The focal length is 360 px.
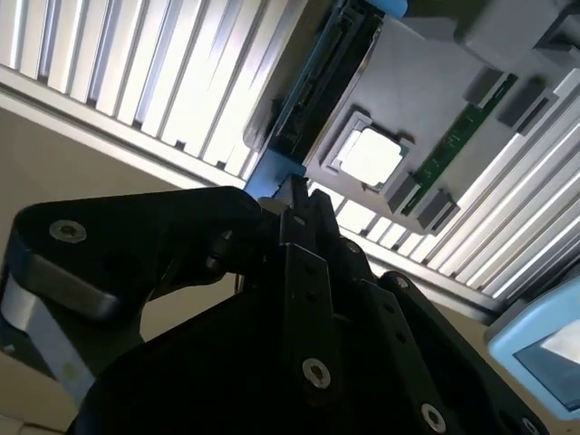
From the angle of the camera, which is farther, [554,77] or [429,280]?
[429,280]

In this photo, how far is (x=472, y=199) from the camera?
13.37 inches

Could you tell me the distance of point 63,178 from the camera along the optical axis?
0.346 meters

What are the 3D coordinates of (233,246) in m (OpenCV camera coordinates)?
(-0.016, 0.009, 0.106)

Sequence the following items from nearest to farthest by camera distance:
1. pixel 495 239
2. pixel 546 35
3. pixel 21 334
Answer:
pixel 21 334
pixel 546 35
pixel 495 239

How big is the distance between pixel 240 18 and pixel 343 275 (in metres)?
0.236

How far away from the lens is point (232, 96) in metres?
0.298

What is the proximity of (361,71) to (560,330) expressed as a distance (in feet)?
1.281

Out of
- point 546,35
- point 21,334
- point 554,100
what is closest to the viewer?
point 21,334

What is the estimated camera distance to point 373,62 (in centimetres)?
27.4

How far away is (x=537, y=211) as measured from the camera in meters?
0.343

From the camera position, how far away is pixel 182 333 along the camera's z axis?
0.070m

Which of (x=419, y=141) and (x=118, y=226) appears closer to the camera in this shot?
(x=118, y=226)

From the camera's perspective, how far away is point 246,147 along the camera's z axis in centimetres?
31.9

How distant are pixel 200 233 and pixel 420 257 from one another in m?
0.326

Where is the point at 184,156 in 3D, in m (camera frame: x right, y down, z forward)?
(-0.095, -0.054, 0.327)

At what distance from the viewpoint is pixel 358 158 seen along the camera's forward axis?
11.94 inches

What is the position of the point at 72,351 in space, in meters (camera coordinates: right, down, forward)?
(-0.038, 0.024, 0.063)

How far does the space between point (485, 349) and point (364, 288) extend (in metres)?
0.441

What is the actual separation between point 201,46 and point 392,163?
0.182m

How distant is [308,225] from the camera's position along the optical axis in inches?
4.86

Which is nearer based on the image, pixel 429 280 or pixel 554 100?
pixel 554 100

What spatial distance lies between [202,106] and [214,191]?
8.55 inches
